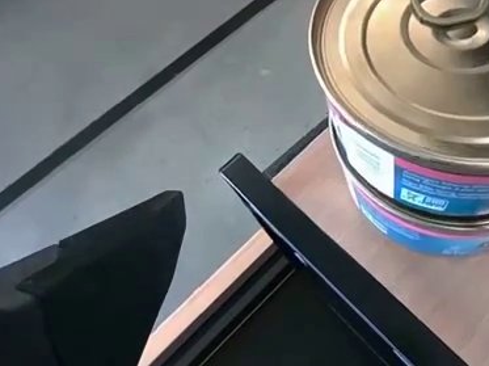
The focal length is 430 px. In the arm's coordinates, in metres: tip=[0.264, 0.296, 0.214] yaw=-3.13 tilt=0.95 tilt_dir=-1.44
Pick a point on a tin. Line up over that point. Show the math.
Tin: at (433, 235)
Going straight down, the gripper lands at: (358, 255)
Error right in the image ≈ 0.025 m
Error up in the image ≈ 0.007 m
Image right, in the arm's axes = (cos(yaw), sin(yaw)) = (cos(-3.13), sin(-3.13)) = (-1.000, -0.012)
Image up, in the arm's axes = (-sin(yaw), cos(yaw)) = (0.012, -1.000)
Move = error right × image right + error up × image up = 0.025 × (-1.000, -0.012) + 0.007 × (0.012, -1.000) = (-0.025, -0.007) m
Target = tip + move = (0.264, 0.296) + (-0.025, -0.007) = (0.239, 0.289) m
Distance to move = √((-0.025)² + (-0.007)²) = 0.026 m
Already lined up (within 0.02 m)? 0.026 ≥ 0.02, so no
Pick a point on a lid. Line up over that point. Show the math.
Lid: at (483, 58)
Going straight down, the gripper lands at: (358, 255)
Error right in the image ≈ 0.039 m
Error up in the image ≈ 0.036 m
Image right, in the arm's axes = (cos(yaw), sin(yaw)) = (cos(-3.13), sin(-3.13)) = (-1.000, -0.012)
Image up, in the arm's axes = (-sin(yaw), cos(yaw)) = (0.012, -1.000)
Move = error right × image right + error up × image up = 0.039 × (-1.000, -0.012) + 0.036 × (0.012, -1.000) = (-0.039, -0.036) m
Target = tip + move = (0.264, 0.296) + (-0.039, -0.036) = (0.225, 0.260) m
Distance to move = √((-0.039)² + (-0.036)²) = 0.053 m
Already lined up (within 0.02 m)? 0.053 ≥ 0.02, so no
